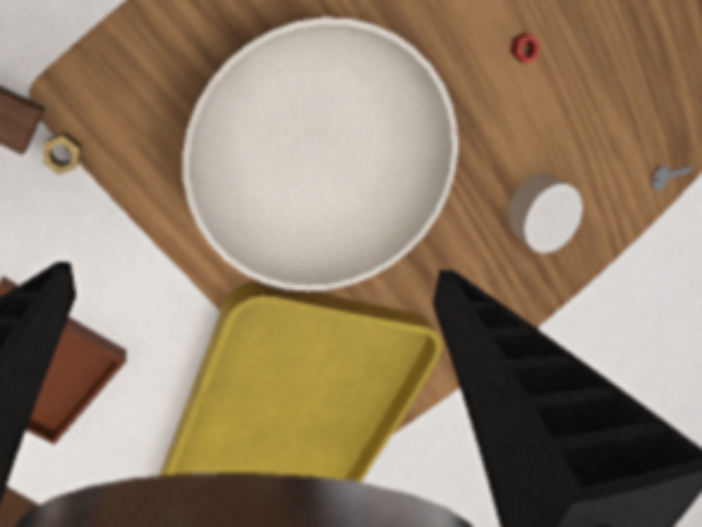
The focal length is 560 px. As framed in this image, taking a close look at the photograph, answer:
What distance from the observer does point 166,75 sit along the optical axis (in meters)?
0.269

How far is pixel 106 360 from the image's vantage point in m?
0.338

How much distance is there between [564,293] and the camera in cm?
43.4

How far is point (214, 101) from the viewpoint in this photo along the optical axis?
262 millimetres

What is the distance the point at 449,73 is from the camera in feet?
1.042

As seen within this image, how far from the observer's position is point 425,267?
377 mm

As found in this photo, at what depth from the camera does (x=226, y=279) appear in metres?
0.336

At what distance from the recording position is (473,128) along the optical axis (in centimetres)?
34.0

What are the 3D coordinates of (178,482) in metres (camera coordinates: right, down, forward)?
(-0.017, 0.024, 0.056)
